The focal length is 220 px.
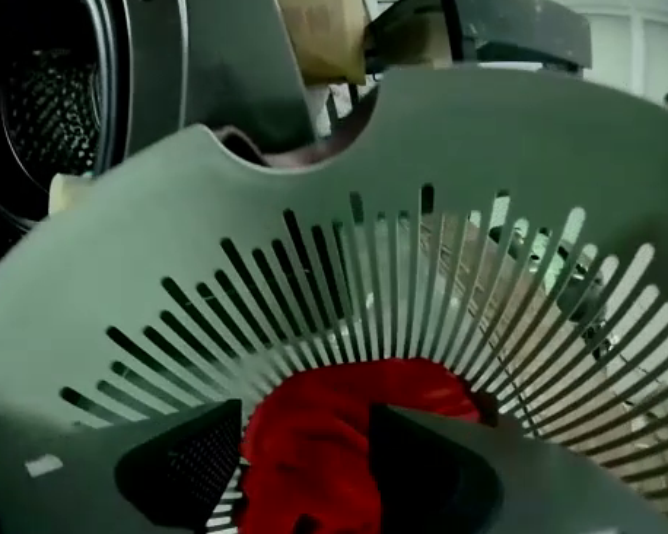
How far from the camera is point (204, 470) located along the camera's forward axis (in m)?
0.04

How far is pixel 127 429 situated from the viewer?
3.6 centimetres

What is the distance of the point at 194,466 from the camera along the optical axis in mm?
41

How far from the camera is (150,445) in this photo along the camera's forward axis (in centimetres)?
3.3

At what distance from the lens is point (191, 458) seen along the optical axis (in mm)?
41
